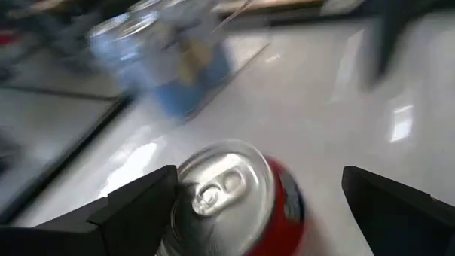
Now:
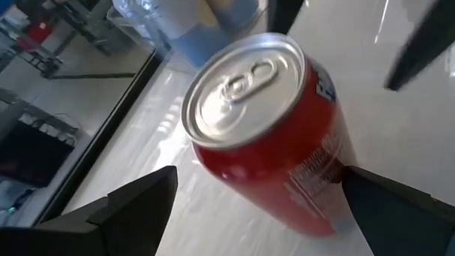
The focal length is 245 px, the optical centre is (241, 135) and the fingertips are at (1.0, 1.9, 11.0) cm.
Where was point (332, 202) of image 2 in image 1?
out of view
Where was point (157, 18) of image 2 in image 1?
[138, 66]
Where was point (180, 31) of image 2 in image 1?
[159, 81]
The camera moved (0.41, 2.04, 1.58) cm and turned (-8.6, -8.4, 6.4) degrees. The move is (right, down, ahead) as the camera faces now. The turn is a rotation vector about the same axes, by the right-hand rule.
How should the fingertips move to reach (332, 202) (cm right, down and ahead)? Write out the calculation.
Match in image 1: out of view, so can't triangulate
Depth ~ 11.8 cm
Right of the camera = (x - centre x) * depth / focal length = (332 - 241) * 11.8 / 245 = 4.4 cm
Down from the camera = (y - centre y) * depth / focal length = (202 - 135) * 11.8 / 245 = 3.2 cm
From the fingertips = (right, down, depth) - fingertips = (4.4, 3.2, 11.8) - (1.0, 1.9, 11.0) = (3.4, 1.3, 0.8) cm
Between the fingers? maybe
